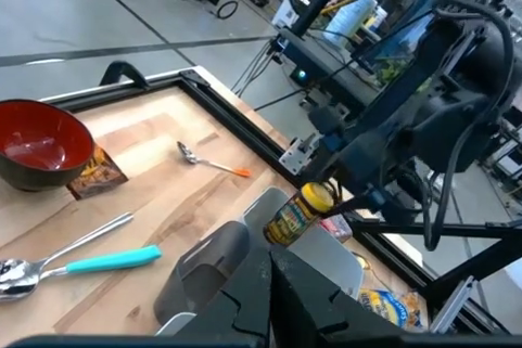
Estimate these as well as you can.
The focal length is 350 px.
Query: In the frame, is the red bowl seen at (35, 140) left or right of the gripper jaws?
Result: Left.
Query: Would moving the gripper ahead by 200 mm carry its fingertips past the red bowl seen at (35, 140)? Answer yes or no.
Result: No.
